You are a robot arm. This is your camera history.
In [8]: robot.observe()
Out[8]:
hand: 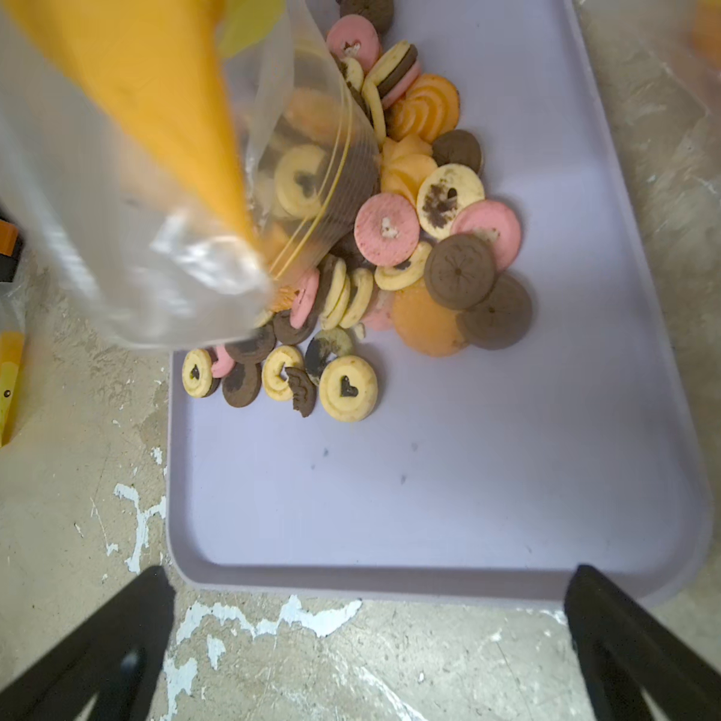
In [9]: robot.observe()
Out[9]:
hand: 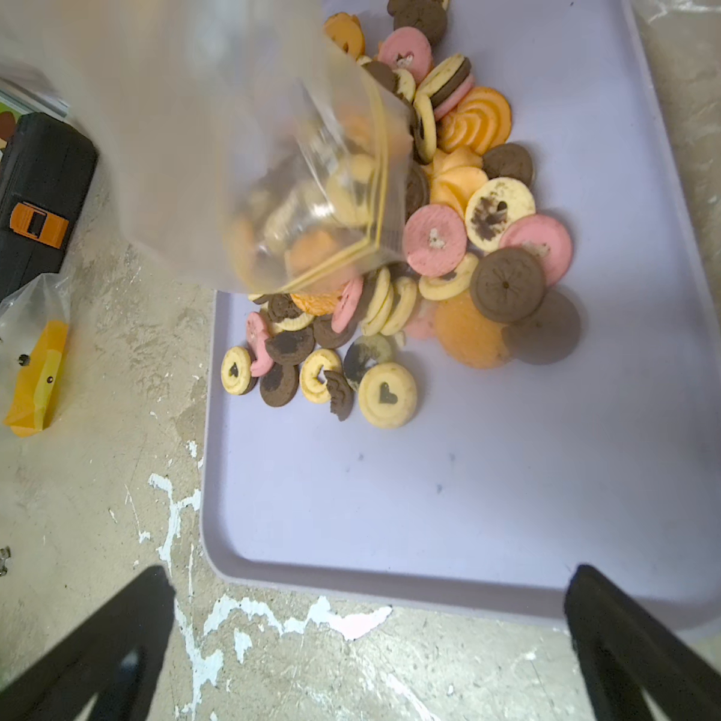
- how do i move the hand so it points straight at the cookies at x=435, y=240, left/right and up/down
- 3.1 centimetres right, then 4.9 centimetres up.
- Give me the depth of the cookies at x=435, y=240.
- Approximately 19.0 centimetres.
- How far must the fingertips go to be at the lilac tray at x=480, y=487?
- Approximately 9.5 centimetres.
